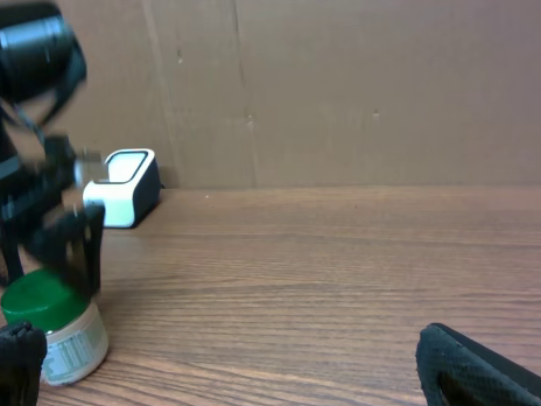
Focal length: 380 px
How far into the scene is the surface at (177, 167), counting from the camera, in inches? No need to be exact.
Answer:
About 27 inches
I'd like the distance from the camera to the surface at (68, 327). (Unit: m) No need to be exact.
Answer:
About 0.29 meters
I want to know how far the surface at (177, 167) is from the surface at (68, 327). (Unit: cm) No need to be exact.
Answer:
About 43 centimeters
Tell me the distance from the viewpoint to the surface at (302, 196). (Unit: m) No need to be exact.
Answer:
About 0.61 meters
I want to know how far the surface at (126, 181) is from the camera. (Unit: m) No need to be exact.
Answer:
About 0.56 meters
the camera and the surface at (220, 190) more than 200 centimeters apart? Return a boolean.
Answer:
False
